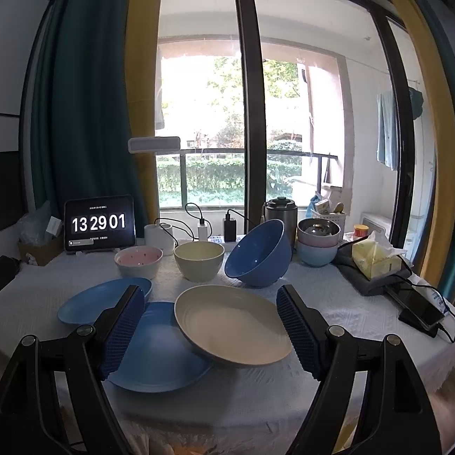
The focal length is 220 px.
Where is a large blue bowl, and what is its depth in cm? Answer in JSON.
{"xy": [257, 271], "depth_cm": 38.4}
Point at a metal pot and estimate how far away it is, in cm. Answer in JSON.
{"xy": [282, 209], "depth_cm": 50.7}
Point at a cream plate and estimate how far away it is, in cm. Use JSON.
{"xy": [237, 326], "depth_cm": 33.7}
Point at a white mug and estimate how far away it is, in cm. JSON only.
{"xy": [155, 236], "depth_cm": 64.4}
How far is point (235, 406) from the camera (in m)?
0.19
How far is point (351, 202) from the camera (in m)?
2.05
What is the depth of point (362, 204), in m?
2.03
